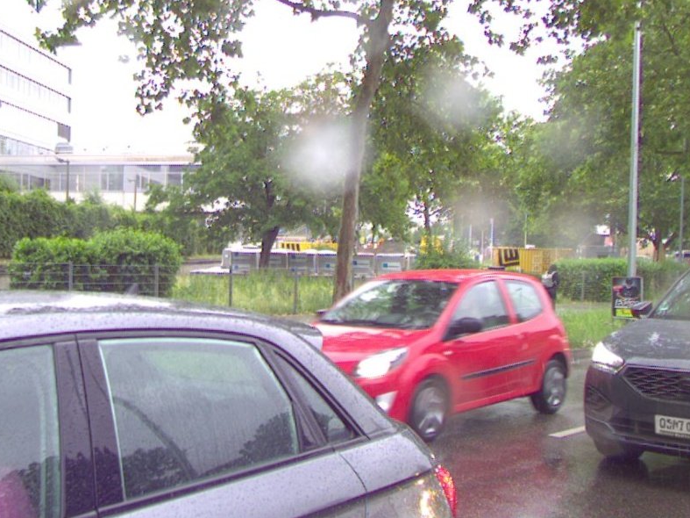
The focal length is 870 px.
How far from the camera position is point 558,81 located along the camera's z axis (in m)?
26.1

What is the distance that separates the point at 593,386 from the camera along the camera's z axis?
7107 mm

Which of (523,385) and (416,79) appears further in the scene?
(416,79)

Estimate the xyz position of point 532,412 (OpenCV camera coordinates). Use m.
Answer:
(1.87, 1.52, 9.54)

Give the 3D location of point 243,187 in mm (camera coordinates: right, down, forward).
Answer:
(-3910, -2617, 32982)

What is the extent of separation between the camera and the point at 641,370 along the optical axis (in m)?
6.69

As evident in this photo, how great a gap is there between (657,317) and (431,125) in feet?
29.0

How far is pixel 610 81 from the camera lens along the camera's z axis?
82.6 feet

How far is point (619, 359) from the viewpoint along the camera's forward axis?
6.98m

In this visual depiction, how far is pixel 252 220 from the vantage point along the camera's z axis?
35.7 meters

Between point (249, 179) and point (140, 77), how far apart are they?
19132 mm

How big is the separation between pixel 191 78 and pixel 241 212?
2431 cm

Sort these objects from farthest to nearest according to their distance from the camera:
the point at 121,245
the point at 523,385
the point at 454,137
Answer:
the point at 121,245, the point at 454,137, the point at 523,385

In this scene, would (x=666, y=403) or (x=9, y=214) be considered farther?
(x=9, y=214)

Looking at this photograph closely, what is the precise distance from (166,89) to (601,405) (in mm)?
9272

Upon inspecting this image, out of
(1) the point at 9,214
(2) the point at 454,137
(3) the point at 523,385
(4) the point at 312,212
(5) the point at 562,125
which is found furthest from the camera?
(4) the point at 312,212

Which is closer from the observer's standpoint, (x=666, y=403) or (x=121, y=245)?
(x=666, y=403)

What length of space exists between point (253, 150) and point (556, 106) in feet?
42.0

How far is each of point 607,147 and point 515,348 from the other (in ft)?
62.6

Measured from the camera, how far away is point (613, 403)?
6.97 metres

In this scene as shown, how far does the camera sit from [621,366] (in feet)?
22.5

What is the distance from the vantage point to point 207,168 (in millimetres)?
32826

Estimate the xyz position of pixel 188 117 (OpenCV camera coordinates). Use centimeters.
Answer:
(-278, -242, 1519)
